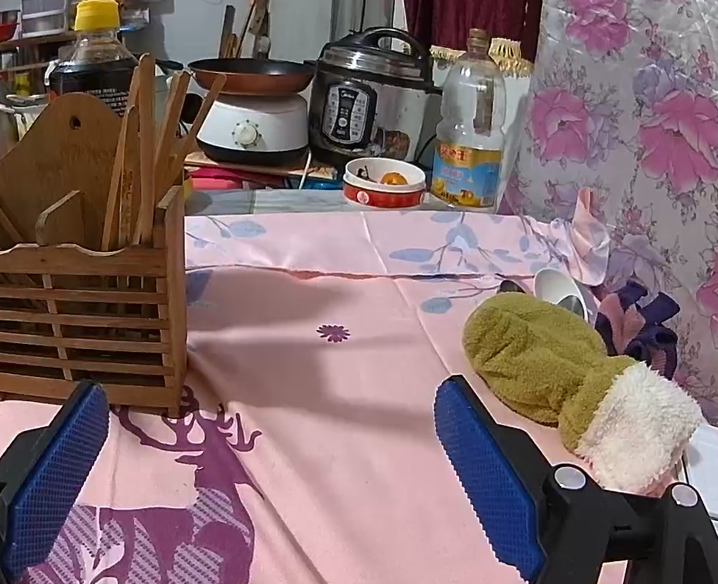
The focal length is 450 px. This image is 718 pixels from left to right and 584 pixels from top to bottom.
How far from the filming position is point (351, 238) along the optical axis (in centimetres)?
52.9

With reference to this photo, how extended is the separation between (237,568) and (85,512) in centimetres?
8.6

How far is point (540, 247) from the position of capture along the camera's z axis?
0.57m

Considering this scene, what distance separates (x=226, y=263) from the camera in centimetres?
44.6

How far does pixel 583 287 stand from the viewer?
19.26 inches

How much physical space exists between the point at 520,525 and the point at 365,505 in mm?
172

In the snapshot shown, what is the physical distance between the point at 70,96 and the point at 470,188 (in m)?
0.56

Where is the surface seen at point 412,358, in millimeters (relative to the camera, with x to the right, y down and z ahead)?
(42, 51, 350)

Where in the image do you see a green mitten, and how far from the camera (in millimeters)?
(558, 364), 278 millimeters

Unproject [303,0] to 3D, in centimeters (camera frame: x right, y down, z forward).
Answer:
(-21.0, -138.3, 182.7)

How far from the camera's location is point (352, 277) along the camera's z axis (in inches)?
18.03

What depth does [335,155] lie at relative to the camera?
85.6cm

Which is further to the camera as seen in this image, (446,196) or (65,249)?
(446,196)

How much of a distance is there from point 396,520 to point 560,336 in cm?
17.3

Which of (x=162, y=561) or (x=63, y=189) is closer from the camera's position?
(x=162, y=561)

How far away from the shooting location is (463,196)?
660 mm

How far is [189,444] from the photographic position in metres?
0.25

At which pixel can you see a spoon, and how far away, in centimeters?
[558,286], 43.8 centimeters
